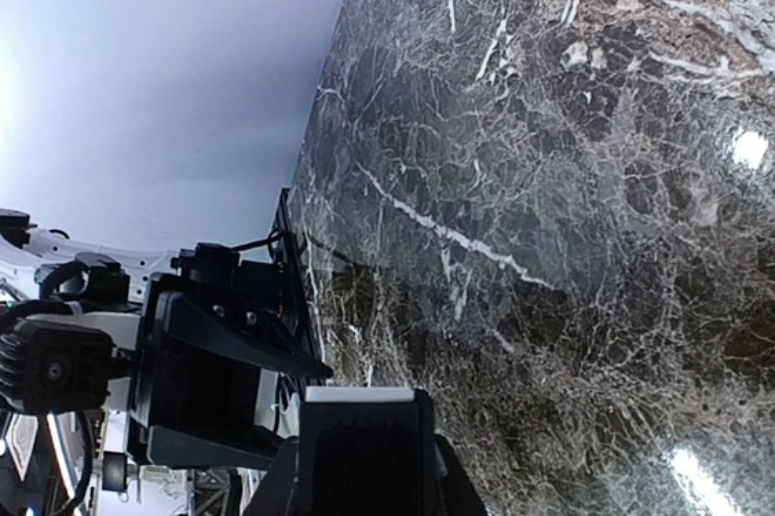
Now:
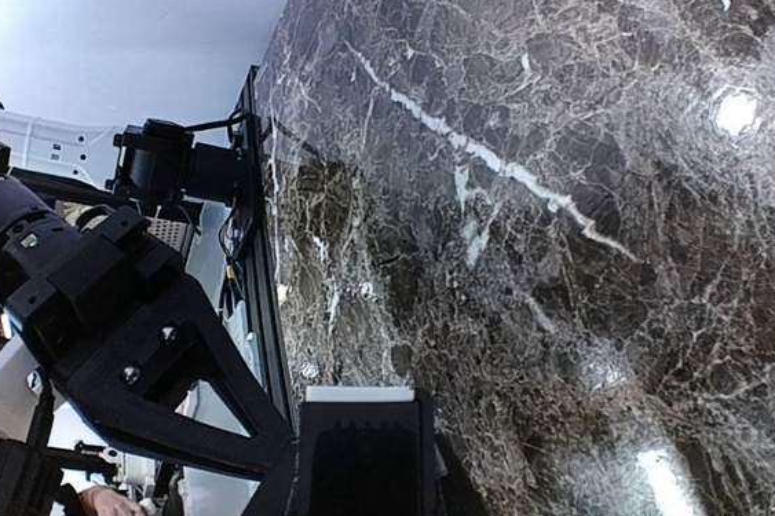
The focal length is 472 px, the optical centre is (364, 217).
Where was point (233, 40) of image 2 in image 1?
[263, 167]
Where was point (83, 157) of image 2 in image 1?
[145, 279]
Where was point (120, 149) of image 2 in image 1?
[176, 270]
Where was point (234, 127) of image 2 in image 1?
[273, 244]
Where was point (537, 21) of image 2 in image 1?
[481, 133]
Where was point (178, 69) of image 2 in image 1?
[217, 197]
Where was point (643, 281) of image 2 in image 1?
[559, 301]
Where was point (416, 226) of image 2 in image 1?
[420, 300]
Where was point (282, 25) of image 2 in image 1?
[305, 150]
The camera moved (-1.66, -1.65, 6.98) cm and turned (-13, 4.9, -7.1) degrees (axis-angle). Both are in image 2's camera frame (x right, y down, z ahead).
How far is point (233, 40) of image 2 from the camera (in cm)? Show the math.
Match in image 1: (263, 167)
Lens distortion: too large to triangulate
Depth ≈ 61.1 cm
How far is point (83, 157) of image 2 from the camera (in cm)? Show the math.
Match in image 1: (145, 279)
Lens distortion: too large to triangulate
Depth ≈ 40.9 cm
